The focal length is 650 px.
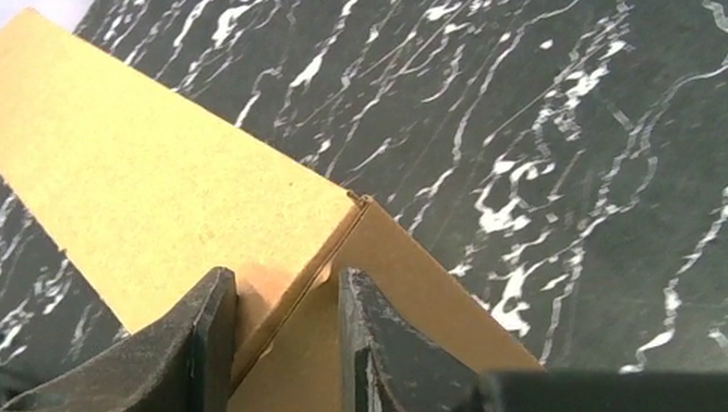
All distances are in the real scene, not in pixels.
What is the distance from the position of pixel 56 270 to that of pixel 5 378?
0.317 feet

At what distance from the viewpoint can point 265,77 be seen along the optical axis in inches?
18.93

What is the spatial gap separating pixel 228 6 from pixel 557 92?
1.042 ft

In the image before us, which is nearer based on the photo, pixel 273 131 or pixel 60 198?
pixel 60 198

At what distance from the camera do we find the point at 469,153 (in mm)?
358

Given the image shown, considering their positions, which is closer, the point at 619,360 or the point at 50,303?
the point at 619,360

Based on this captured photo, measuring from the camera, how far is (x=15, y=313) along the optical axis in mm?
543

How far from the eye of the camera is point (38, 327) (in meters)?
0.516

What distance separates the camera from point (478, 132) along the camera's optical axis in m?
0.361

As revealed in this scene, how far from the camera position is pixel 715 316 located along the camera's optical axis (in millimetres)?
266

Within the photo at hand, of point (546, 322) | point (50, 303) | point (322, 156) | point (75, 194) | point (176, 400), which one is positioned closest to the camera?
point (176, 400)

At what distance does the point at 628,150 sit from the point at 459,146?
0.088 meters

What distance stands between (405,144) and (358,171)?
0.109ft

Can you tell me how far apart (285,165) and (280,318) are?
41 millimetres

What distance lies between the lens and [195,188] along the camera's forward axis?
0.178m

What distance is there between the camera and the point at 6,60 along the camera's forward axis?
285 millimetres

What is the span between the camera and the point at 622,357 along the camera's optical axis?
0.277 m

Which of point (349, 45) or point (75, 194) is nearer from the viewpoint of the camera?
point (75, 194)

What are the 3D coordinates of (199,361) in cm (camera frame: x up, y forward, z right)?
(-2.3, 9.6, -2.5)

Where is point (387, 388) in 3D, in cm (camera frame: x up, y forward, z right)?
(-2.2, 7.8, 0.3)

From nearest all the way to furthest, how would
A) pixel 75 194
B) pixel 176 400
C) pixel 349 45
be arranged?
pixel 176 400
pixel 75 194
pixel 349 45

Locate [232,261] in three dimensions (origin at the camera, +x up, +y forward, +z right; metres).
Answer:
(-0.014, 0.158, -0.032)

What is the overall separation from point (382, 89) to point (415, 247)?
0.841 ft
